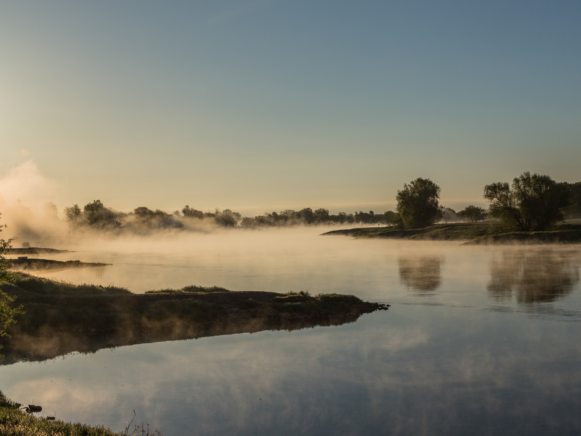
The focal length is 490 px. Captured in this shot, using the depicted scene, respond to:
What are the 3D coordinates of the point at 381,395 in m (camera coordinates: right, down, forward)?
(3.86, 7.51, 20.69)

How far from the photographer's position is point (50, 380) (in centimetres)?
2340

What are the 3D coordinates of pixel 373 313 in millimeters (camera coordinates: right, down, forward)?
(6973, 8070, 41103)

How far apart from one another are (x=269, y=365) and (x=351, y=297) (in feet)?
65.4

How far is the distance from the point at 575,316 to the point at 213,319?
28.0 meters

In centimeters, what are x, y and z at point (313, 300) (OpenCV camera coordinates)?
(202, 733, 4306)

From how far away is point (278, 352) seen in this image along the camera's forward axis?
1130 inches

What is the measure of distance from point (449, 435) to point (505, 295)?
3737 centimetres

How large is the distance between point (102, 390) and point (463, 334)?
22.6 metres

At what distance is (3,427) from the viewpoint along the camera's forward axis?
12534 mm

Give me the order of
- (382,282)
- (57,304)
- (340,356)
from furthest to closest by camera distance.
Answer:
(382,282) > (57,304) > (340,356)

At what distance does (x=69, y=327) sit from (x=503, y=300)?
3807 cm

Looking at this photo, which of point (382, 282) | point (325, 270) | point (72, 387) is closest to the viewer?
point (72, 387)

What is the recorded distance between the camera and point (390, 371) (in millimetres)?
24147

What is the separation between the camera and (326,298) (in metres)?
43.4

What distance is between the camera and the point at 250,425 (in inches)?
702

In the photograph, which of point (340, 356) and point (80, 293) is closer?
point (340, 356)

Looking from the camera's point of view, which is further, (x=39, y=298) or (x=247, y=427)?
(x=39, y=298)

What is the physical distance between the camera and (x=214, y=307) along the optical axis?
130 ft

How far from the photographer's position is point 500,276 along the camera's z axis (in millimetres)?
66463

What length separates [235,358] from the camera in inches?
1082

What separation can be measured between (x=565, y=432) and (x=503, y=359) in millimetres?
9573

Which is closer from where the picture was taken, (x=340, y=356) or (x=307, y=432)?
(x=307, y=432)
